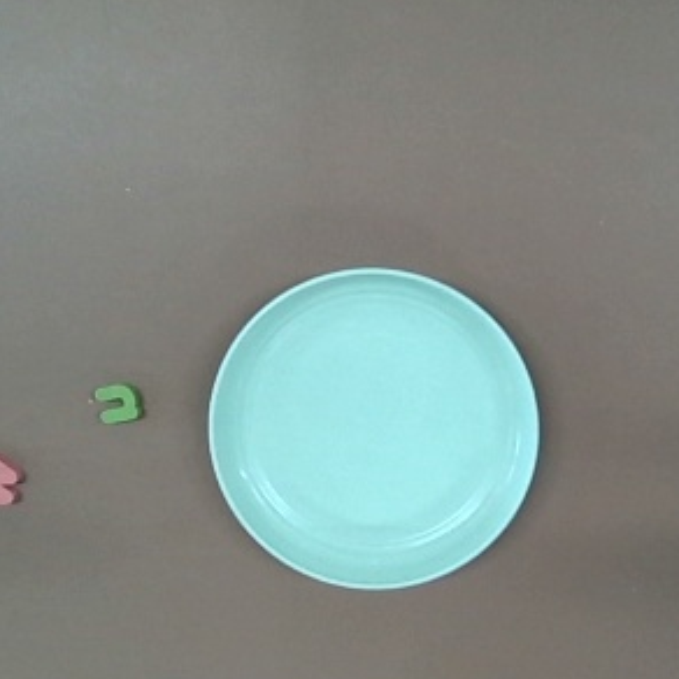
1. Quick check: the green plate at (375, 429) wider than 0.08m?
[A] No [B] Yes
B
